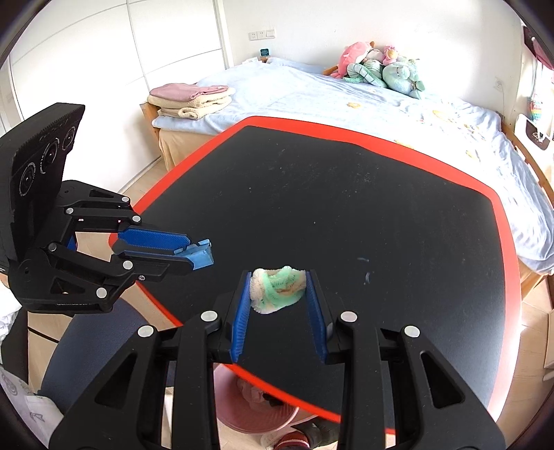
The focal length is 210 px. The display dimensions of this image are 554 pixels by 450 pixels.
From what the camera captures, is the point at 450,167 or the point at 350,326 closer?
the point at 350,326

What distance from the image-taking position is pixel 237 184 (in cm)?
36.3

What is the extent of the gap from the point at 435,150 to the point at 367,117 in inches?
10.90

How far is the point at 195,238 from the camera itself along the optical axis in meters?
0.295

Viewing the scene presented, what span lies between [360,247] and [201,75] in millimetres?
1870

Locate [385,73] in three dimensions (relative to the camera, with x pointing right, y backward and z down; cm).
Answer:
(62.9, -87.9, -87.4)

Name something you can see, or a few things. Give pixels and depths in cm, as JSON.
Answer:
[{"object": "small blue fleck", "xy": [366, 276], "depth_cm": 23.3}]

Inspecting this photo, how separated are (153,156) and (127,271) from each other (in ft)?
5.227

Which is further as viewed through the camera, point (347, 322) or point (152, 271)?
point (152, 271)

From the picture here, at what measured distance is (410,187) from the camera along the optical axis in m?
0.322

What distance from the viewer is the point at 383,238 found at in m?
0.265

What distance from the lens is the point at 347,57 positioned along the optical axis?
37.69 inches

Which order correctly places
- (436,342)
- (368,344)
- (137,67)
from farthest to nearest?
(137,67) → (436,342) → (368,344)

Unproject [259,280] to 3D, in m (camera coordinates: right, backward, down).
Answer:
(-0.010, -0.113, 0.030)

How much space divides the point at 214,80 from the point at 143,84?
2.037 feet

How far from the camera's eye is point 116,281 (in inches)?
3.93

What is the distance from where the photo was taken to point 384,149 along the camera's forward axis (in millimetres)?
404

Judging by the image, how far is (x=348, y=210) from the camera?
302 mm
